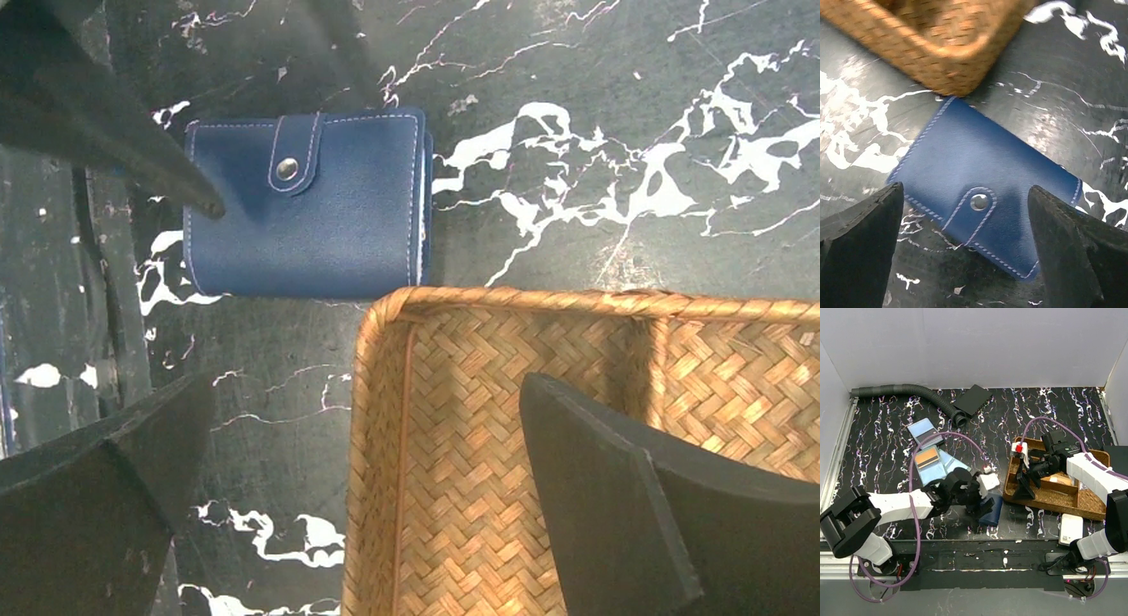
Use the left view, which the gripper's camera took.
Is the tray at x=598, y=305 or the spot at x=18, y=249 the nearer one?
tray at x=598, y=305
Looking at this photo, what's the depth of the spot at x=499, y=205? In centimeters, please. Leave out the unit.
23.0
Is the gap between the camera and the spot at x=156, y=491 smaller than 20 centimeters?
yes
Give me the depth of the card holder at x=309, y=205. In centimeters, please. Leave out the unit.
22.1
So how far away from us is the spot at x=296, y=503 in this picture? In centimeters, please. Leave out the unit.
24.4
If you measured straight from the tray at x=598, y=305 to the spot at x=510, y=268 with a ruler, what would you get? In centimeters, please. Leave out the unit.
7.2
